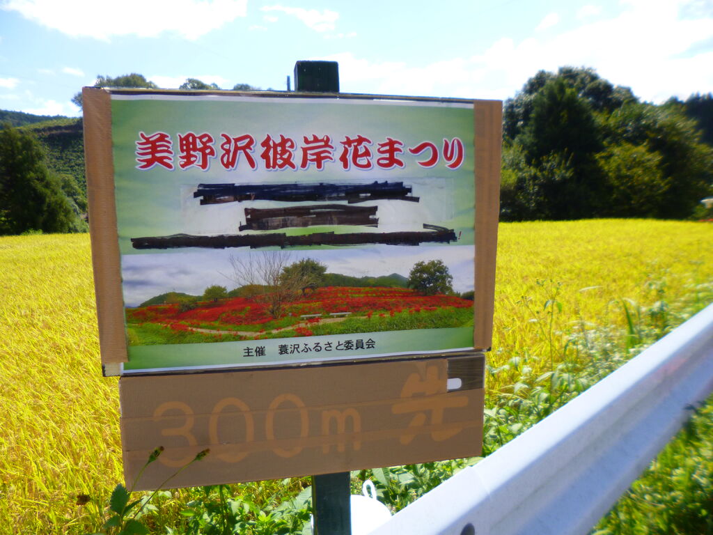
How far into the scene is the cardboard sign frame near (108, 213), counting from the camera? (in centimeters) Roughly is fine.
59 centimeters.

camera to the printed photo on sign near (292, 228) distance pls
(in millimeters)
610 millimeters.

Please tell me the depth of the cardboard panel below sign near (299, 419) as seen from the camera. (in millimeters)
654 millimeters.

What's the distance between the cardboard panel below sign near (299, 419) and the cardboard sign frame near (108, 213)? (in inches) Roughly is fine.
13 inches.

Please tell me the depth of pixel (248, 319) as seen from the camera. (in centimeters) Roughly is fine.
62 centimeters.

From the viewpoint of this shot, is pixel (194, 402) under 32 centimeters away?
No.

